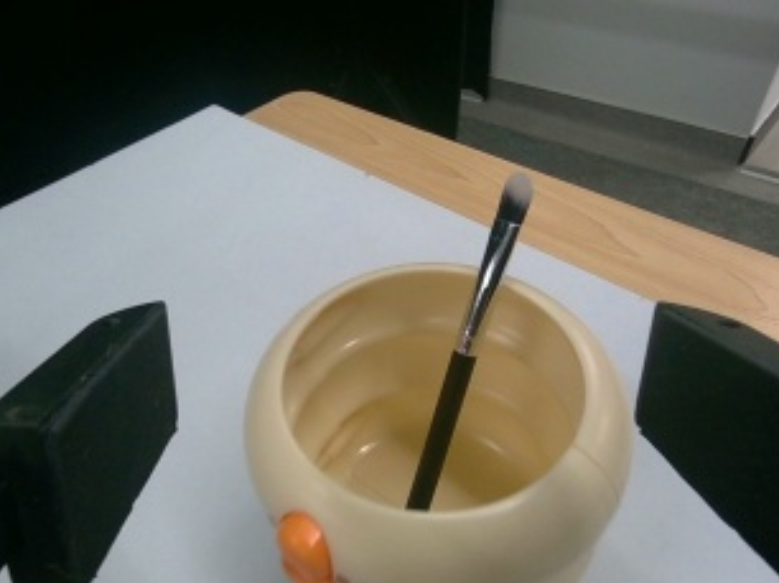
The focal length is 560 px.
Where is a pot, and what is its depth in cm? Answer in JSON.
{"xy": [528, 510], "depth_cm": 12.0}
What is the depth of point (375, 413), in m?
0.206
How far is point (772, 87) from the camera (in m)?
1.283
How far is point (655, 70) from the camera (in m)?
1.395
